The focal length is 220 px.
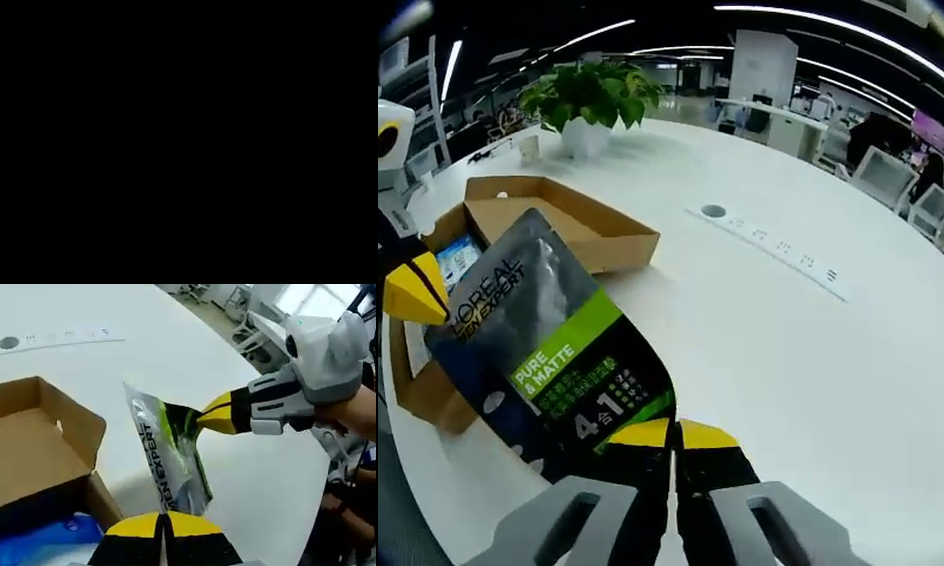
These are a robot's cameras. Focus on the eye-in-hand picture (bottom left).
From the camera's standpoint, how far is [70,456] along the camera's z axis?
14.9cm

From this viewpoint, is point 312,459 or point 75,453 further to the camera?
point 312,459

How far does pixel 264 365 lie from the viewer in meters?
2.35

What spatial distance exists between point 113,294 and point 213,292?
460.3 centimetres

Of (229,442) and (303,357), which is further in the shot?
(229,442)

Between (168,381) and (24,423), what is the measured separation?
10.84 inches

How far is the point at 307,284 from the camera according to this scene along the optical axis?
3.40m

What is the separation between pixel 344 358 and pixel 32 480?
25.1 centimetres

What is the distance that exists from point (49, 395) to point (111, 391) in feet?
0.43

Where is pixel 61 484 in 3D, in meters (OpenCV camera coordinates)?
(-0.084, 0.041, 0.122)

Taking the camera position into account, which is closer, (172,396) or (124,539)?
(124,539)

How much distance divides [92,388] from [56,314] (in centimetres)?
25.2

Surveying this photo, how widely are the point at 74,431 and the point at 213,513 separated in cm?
20.8

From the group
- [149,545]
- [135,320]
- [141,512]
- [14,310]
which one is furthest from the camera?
[135,320]

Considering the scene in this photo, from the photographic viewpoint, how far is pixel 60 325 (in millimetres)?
354

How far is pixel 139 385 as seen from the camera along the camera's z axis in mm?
359

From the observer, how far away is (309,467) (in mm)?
491

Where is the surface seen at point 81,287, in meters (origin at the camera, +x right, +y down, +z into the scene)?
(-0.325, -0.437, 0.516)

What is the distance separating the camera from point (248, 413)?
209 millimetres

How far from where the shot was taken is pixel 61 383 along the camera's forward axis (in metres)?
0.28

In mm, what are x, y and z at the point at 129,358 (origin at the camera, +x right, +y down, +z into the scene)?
(-112, -130, 393)

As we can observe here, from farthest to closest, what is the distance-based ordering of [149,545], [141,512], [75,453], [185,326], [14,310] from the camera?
[185,326] → [14,310] → [141,512] → [75,453] → [149,545]

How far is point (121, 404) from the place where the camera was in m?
0.31
